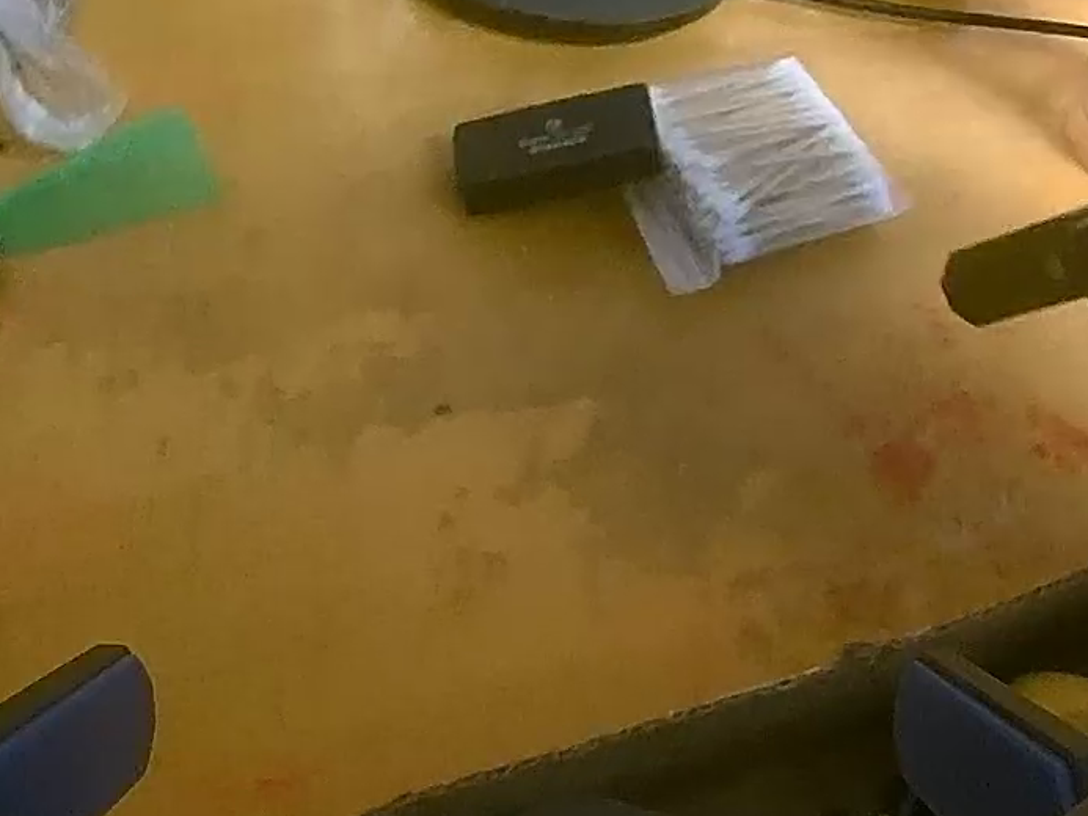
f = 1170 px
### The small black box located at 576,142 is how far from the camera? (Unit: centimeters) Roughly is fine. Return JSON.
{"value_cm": 33}

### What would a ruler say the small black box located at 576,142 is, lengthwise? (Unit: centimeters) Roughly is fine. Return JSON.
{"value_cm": 6}

